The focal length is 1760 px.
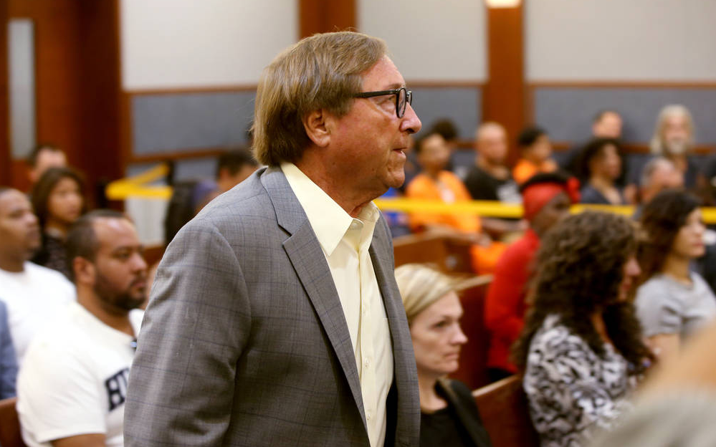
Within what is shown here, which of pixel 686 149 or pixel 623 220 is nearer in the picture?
pixel 623 220

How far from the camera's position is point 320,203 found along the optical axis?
2.94 metres

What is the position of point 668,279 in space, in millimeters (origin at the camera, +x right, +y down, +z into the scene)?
(1273, 228, 7243)

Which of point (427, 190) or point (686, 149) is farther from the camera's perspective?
point (686, 149)

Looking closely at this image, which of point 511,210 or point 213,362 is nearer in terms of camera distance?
point 213,362

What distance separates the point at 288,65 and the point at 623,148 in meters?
14.4

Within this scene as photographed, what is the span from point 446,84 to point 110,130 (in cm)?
409

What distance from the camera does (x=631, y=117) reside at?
1745 centimetres

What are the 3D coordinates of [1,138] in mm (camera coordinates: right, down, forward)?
(-3105, -739, 15334)

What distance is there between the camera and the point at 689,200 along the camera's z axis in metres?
7.47

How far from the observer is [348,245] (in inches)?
120

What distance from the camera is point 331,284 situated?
2.84m

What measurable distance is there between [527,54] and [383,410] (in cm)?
1546

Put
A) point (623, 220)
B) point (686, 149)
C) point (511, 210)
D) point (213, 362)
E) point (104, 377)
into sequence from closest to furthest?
point (213, 362) → point (104, 377) → point (623, 220) → point (511, 210) → point (686, 149)

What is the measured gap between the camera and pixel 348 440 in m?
2.80

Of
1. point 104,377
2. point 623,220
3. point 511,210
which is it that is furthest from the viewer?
point 511,210

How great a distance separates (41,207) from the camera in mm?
9377

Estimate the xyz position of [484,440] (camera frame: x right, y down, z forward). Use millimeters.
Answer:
(348, 601, 4872)

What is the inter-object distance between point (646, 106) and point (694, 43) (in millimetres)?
825

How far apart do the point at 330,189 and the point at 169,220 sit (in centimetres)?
628

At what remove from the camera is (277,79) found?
2951mm

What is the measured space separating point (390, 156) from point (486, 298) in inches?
191

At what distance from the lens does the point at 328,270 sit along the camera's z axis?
9.35 feet
